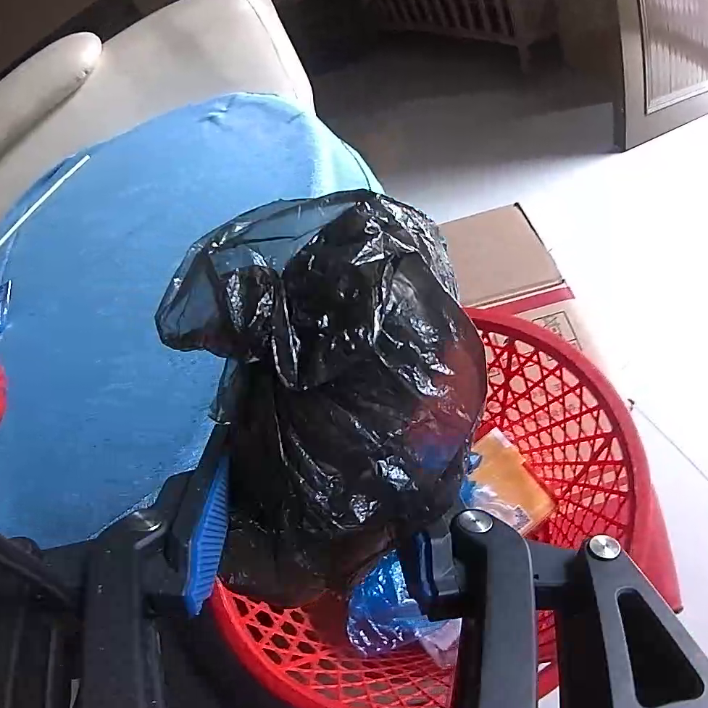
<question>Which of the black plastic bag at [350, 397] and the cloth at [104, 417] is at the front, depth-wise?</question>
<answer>black plastic bag</answer>
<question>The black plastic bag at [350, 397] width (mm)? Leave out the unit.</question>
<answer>64</answer>
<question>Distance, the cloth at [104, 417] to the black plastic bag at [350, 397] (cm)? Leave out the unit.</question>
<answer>21</answer>
